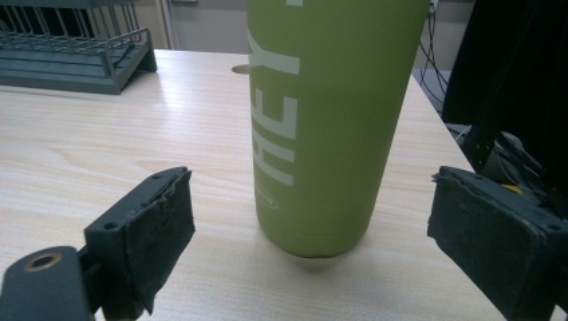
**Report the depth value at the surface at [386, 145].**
13.0 centimeters

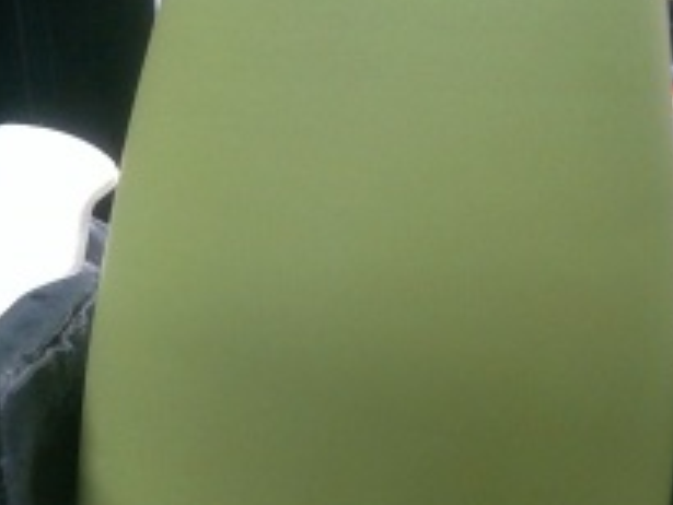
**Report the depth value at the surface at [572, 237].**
6.2 centimeters

